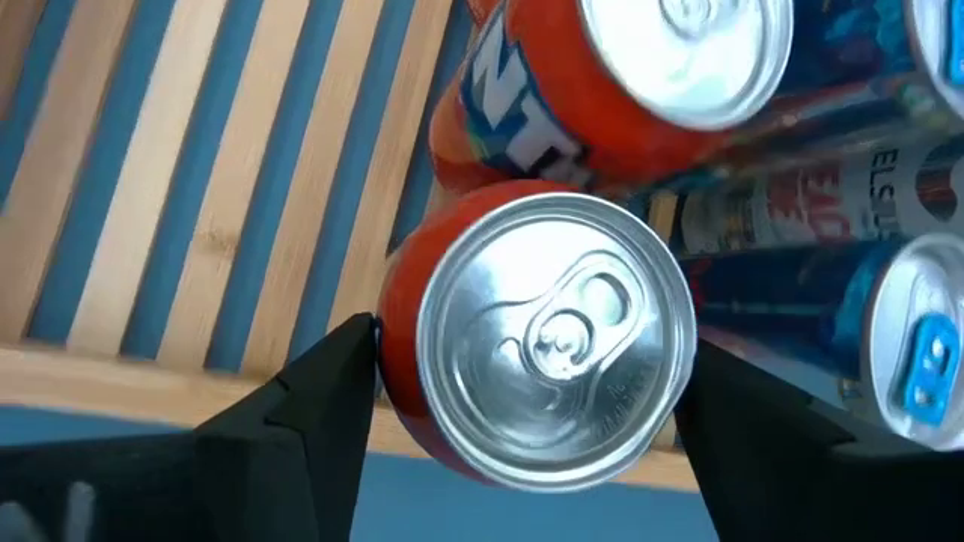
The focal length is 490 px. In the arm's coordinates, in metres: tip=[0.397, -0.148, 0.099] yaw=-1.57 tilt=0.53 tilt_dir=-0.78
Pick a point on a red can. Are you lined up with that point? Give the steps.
Red can: pixel (535, 334)
Where the gripper would land: (538, 353)
Gap right in the image ≈ -0.012 m
Gap up in the image ≈ 0.007 m
Image right, in the arm's axes = (cos(yaw), sin(yaw)) = (cos(-1.57), sin(-1.57)) = (0.001, -1.000)
Image up, in the arm's axes = (-sin(yaw), cos(yaw)) = (1.000, 0.001)
Move = gap right × image right + gap up × image up = -0.012 × (0.001, -1.000) + 0.007 × (1.000, 0.001) = (0.007, 0.012) m
Target = tip + move = (0.397, -0.148) + (0.007, 0.012) = (0.404, -0.136) m
Length of the move = √(0.007² + 0.012²) = 0.014 m
Lined up (within 0.02 m)? 0.014 < 0.02, so yes
